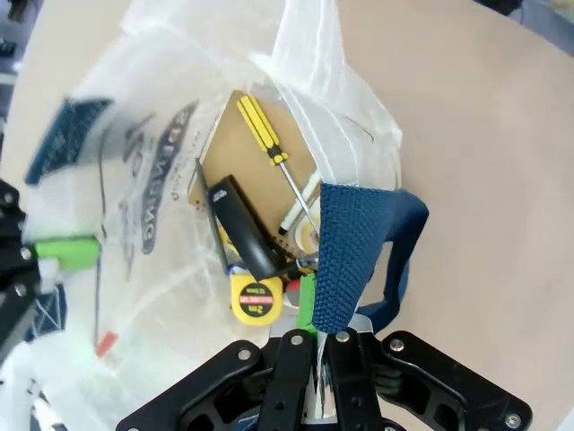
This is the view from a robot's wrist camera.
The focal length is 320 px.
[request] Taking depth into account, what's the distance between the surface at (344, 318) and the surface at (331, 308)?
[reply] Roughly 0.6 centimetres
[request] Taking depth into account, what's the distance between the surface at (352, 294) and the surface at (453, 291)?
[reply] Roughly 31.1 centimetres
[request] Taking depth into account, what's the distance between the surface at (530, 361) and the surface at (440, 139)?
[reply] Roughly 34.4 centimetres
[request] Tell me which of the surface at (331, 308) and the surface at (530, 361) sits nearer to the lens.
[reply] The surface at (331, 308)
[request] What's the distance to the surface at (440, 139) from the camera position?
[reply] Roughly 33.4 centimetres
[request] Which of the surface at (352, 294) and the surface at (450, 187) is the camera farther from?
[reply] The surface at (450, 187)
